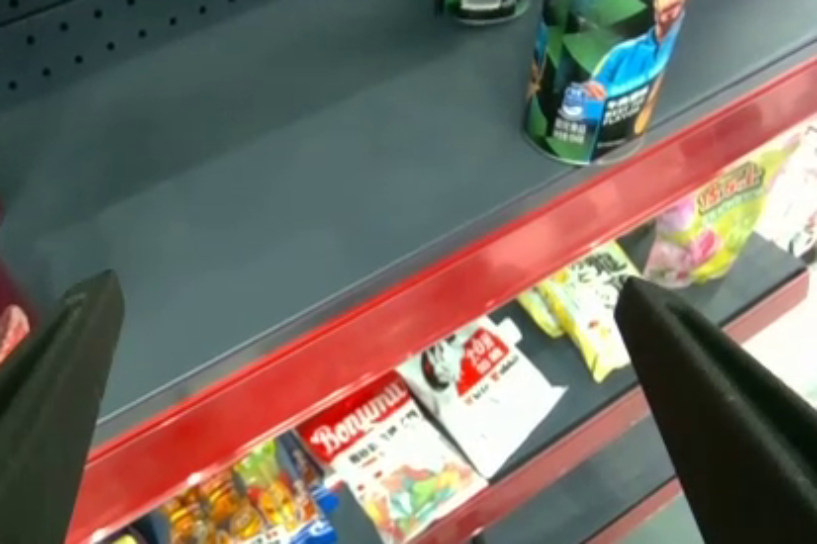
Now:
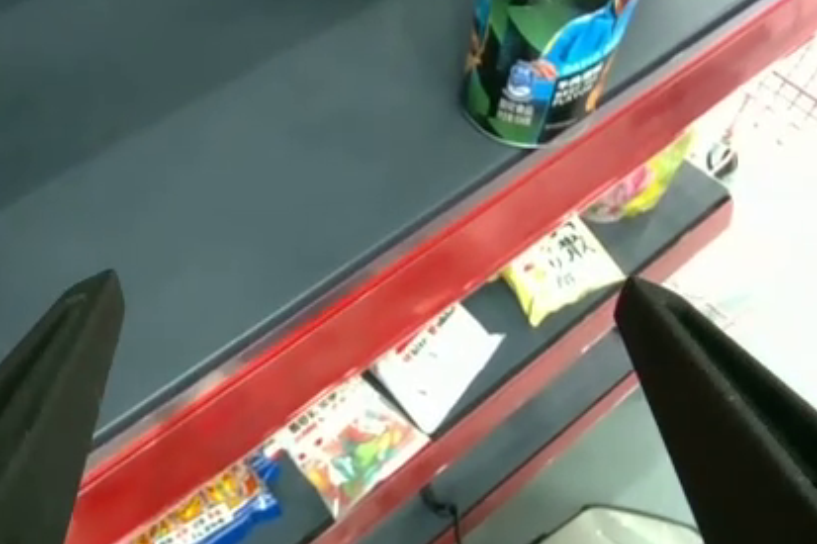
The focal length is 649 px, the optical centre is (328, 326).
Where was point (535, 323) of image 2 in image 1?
[598, 379]
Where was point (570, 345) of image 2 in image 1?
[633, 405]
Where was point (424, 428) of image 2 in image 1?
[483, 472]
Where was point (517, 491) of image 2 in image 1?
out of view
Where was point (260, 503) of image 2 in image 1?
[316, 529]
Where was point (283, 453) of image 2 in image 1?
[343, 485]
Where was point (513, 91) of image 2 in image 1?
[567, 111]
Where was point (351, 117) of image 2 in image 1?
[424, 139]
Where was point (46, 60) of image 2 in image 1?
[169, 92]
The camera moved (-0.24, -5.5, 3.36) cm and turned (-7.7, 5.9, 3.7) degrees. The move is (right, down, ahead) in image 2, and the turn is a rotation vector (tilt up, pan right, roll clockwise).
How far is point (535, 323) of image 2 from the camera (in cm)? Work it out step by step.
Match in image 1: (598, 379)
Lens distortion: small
Corrected for the turn = (598, 379) rotated by (7.7, -5.9, -3.7) degrees = (522, 276)
Parallax in y = 276 − 323 = -47 px
Pixels from centre = 276 − 326 = -50 px
Depth = (focal length × move down − pixels from centre × move ahead) / parallax = (649 × (-5.5) − (-50) × 3.36) / (-47) = (-3569.5 − (-168)) / (-47) = -3401.5 / (-47) = 72.4 cm
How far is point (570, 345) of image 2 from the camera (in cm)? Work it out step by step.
Match in image 1: (633, 405)
Lens distortion: small
Corrected for the turn = (633, 405) rotated by (7.7, -5.9, -3.7) degrees = (555, 299)
Parallax in y = 299 − 345 = -46 px
Pixels from centre = 299 − 326 = -27 px
Depth = (focal length × move down − pixels from centre × move ahead) / parallax = (649 × (-5.5) − (-27) × 3.36) / (-46) = (-3569.5 − (-90.72)) / (-46) = -3478.78 / (-46) = 75.6 cm
